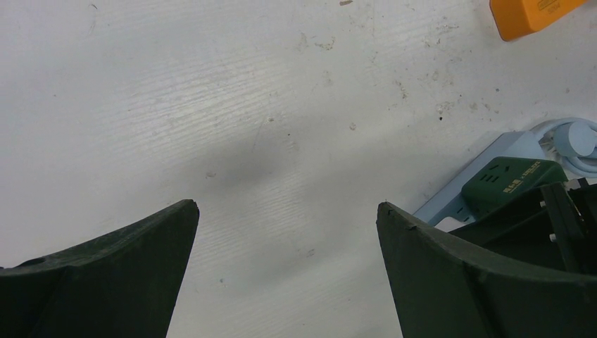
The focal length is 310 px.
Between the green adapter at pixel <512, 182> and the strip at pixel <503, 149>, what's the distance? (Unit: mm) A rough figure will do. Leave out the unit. 69
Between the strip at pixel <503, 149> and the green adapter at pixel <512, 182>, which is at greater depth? strip
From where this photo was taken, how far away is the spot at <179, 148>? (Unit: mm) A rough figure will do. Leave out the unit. 256
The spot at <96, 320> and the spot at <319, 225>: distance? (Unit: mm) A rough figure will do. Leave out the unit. 229
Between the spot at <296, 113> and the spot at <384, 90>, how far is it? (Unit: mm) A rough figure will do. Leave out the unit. 89
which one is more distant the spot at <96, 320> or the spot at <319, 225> spot at <319, 225>
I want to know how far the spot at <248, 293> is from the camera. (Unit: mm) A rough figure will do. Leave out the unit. 286
